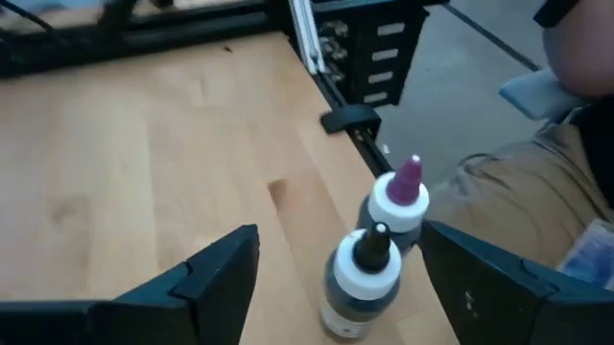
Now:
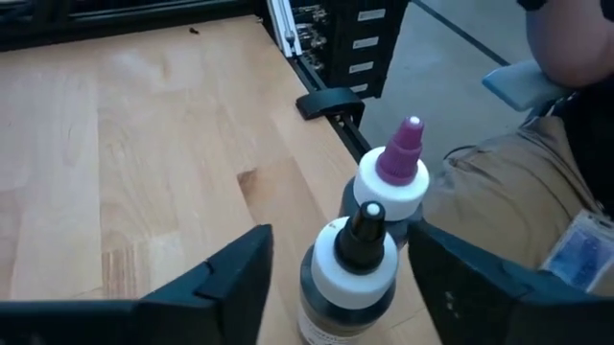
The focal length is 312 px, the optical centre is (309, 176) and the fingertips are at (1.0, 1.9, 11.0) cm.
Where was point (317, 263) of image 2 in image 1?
[338, 264]
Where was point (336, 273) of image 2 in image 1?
[353, 272]
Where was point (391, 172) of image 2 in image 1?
[398, 196]
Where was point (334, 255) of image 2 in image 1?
[351, 258]
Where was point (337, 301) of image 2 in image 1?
[354, 294]
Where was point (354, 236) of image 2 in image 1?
[367, 245]
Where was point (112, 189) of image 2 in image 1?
[163, 195]
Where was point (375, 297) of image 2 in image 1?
[384, 291]
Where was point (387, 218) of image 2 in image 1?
[394, 231]
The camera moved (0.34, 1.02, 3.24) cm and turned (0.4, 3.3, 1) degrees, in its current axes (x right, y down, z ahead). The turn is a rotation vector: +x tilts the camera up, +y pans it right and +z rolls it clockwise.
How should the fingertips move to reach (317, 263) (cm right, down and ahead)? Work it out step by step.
Match in image 1: (338, 264)
Lens distortion: small
Without the rotation = (338, 264) rotated by (-0.4, -3.3, -1) degrees = (322, 266)
Disparity in x = 322 - 317 = 5 px, too small to triangulate
Depth by eye ~ 9.5 cm
Right of the camera = (x - centre x) * depth / focal length = (317 - 309) * 9.5 / 312 = 0.2 cm
Down from the camera = (y - centre y) * depth / focal length = (263 - 176) * 9.5 / 312 = 2.6 cm
Offset = (right, down, depth) - fingertips = (0.2, 2.6, 9.5) - (1.0, 1.9, 11.0) = (-0.8, 0.7, -1.5) cm
Between the fingers? yes
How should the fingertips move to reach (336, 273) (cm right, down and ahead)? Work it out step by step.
Match in image 1: (353, 272)
Lens distortion: small
Without the rotation = (353, 272) rotated by (-0.4, -3.3, -1) degrees = (337, 273)
Disparity in x = 337 - 336 = 1 px, too small to triangulate
Depth by eye ~ 9.0 cm
Right of the camera = (x - centre x) * depth / focal length = (336 - 309) * 9.0 / 312 = 0.8 cm
Down from the camera = (y - centre y) * depth / focal length = (273 - 176) * 9.0 / 312 = 2.8 cm
Offset = (right, down, depth) - fingertips = (0.8, 2.8, 9.0) - (1.0, 1.9, 11.0) = (-0.2, 0.9, -2.0) cm
Between the fingers? yes
